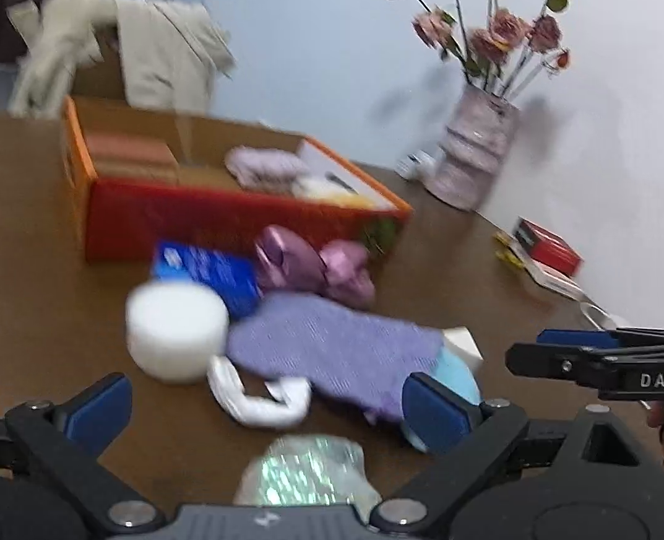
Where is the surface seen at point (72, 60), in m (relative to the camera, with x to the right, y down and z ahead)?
(-0.602, -0.502, 0.889)

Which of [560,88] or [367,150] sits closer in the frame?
[560,88]

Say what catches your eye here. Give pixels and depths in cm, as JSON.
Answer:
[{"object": "lavender knit cloth", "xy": [333, 347], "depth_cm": 28.5}, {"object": "blue packet", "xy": [209, 272], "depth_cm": 31.9}, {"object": "white sock", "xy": [258, 405], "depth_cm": 24.1}, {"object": "white roll", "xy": [174, 330], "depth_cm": 24.3}, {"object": "red cardboard box", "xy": [245, 217], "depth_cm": 36.5}, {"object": "red booklet", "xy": [546, 249], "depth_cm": 71.5}]

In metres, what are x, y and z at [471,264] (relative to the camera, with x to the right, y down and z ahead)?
(0.201, -0.008, 0.643)

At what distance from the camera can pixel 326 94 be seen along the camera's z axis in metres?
1.370

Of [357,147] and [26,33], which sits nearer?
[26,33]

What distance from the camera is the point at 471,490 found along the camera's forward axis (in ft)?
0.224

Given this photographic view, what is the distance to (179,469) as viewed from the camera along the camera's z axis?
0.671ft

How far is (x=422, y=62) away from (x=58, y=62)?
0.890m

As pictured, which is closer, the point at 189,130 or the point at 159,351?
the point at 159,351

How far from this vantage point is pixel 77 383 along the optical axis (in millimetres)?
219

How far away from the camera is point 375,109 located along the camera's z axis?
3.961 ft

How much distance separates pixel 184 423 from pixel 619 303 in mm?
783

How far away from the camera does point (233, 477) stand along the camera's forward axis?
214mm

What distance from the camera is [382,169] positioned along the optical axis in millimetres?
948

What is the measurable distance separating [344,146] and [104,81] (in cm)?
69.0

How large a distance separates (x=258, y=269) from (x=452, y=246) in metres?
0.403

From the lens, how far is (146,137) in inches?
19.41
